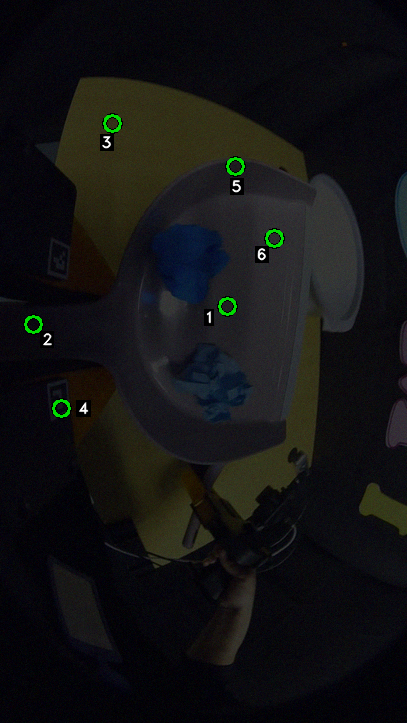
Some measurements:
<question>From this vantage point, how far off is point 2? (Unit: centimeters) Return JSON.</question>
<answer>{"value_cm": 8.3}</answer>
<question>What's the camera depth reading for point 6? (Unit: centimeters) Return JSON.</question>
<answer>{"value_cm": 14.7}</answer>
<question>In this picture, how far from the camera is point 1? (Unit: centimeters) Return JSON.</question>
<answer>{"value_cm": 16.0}</answer>
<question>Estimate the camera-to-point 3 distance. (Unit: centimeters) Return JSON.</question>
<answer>{"value_cm": 20.4}</answer>
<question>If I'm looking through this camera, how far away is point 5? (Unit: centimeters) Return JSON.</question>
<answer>{"value_cm": 10.7}</answer>
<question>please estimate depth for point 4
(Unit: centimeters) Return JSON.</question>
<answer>{"value_cm": 7.4}</answer>
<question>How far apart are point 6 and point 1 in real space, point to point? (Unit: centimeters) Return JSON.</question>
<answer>{"value_cm": 5.8}</answer>
